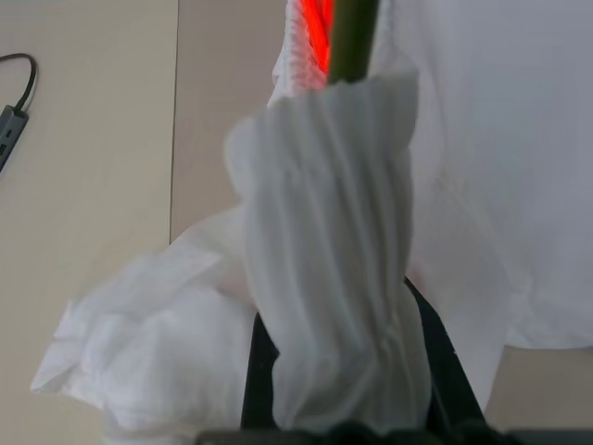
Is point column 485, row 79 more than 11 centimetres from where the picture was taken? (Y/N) Y
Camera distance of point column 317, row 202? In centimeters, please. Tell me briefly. Somewhere near 6.4 centimetres.
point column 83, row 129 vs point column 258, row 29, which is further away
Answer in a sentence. Point column 83, row 129 is deeper.
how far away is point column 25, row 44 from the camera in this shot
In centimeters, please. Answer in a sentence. I'd say 40.6 centimetres.
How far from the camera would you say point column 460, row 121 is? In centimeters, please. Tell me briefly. Close to 17.5 centimetres.
